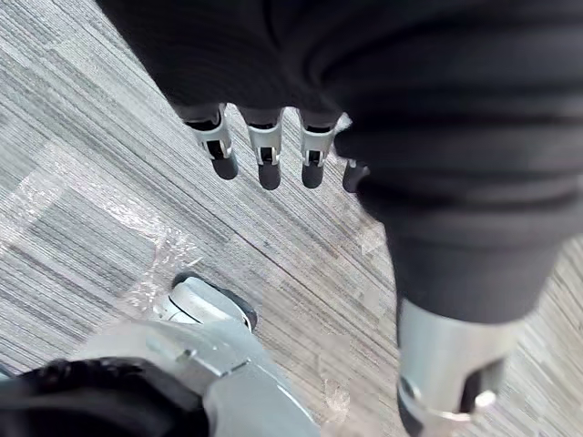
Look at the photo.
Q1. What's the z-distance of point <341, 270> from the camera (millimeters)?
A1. 727 mm

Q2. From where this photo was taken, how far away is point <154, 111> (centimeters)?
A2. 54.6 cm

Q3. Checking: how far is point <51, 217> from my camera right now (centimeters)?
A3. 47.0 cm

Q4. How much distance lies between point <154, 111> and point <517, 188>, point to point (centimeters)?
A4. 63.7 cm

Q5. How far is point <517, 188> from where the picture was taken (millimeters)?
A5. 44 mm

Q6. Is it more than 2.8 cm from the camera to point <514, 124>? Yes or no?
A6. yes

